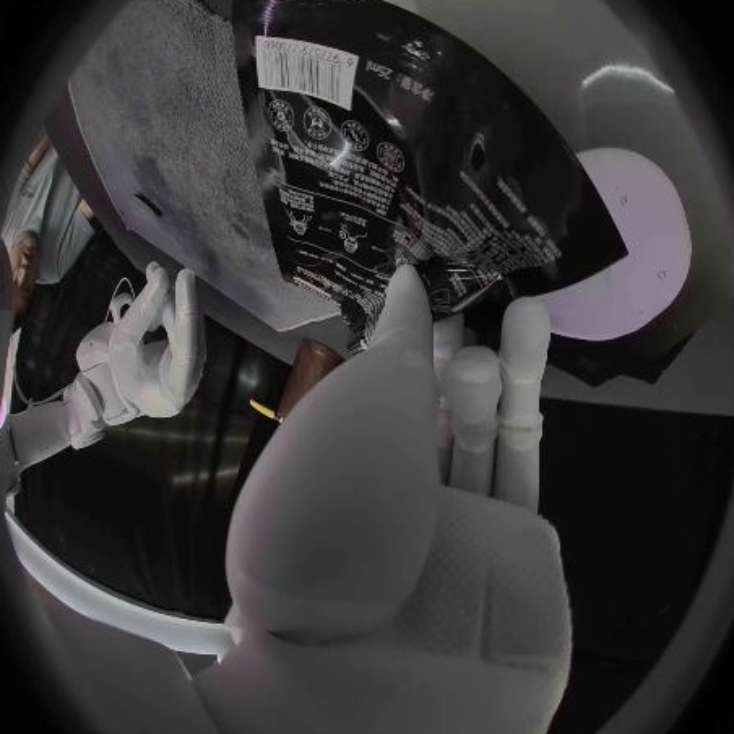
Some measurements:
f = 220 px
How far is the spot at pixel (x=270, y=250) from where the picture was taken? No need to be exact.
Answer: ~15 centimeters.
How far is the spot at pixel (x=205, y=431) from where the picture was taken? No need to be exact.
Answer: ~112 centimeters.
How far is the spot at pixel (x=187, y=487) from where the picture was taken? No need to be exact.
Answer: ~102 centimeters.
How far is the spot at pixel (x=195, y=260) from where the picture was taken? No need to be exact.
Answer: ~22 centimeters.
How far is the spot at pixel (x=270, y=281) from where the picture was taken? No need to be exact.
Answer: ~20 centimeters.
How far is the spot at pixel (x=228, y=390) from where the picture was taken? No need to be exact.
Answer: ~119 centimeters.
